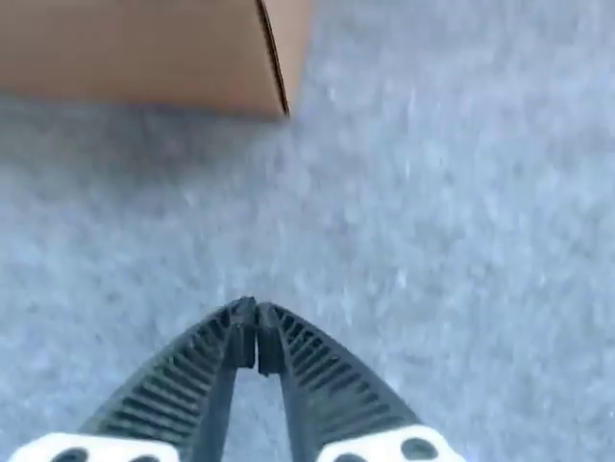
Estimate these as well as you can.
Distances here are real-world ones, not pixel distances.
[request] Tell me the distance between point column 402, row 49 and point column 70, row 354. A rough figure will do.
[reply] 19 centimeters
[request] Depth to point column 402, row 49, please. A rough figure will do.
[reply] 20 centimeters
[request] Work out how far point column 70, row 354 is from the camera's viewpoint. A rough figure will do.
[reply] 17 centimeters
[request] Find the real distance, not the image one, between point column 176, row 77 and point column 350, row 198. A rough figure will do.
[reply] 9 centimeters
